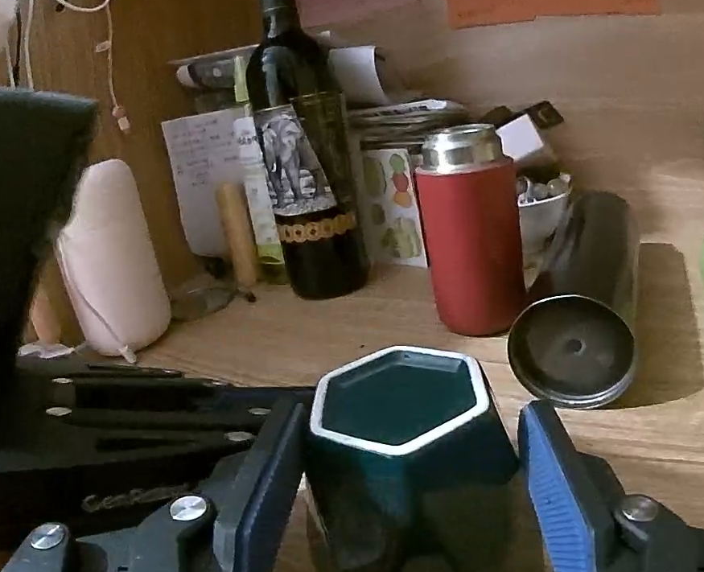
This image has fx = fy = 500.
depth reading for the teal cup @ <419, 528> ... 3.9 in
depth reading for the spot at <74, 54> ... 14.7 in
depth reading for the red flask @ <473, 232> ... 11.0 in
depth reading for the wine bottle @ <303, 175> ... 14.7 in
